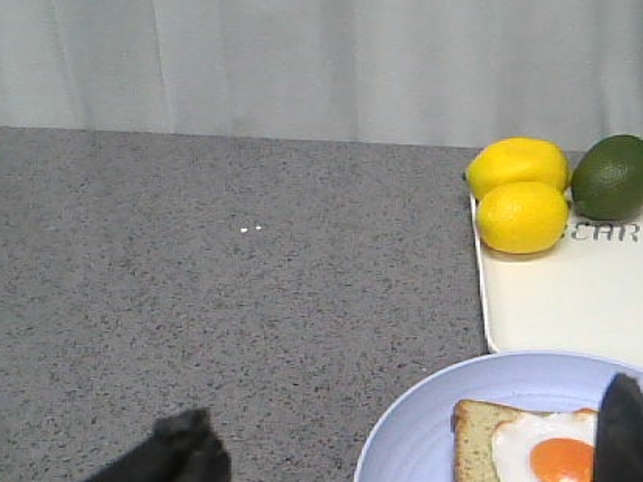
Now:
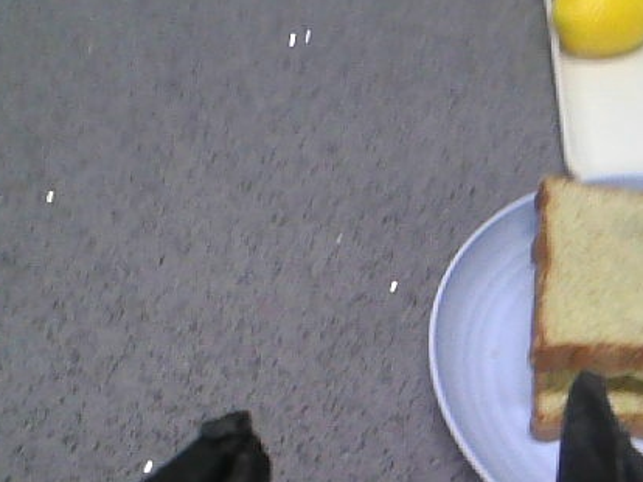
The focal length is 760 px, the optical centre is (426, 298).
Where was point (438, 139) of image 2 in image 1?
[371, 319]
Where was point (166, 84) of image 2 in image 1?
[120, 263]
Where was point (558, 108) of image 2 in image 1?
[480, 297]
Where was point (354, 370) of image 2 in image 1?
out of view
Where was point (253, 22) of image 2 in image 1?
[209, 214]
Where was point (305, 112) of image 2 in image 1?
[249, 291]
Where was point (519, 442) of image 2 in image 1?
out of view
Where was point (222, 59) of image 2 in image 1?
[176, 243]
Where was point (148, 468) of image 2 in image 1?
out of view
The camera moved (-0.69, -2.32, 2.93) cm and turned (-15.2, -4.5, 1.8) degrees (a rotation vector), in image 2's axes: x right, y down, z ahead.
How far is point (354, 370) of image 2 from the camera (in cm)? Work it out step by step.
Match in image 1: out of view, so can't triangulate
Estimated depth ≈ 37.9 cm
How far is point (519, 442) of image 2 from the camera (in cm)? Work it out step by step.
Match in image 1: out of view, so can't triangulate
Estimated depth ≈ 34.1 cm
